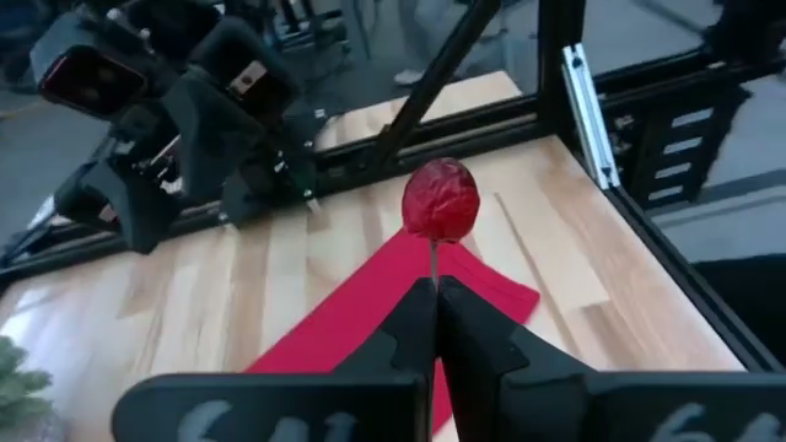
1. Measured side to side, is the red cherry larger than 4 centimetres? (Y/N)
N
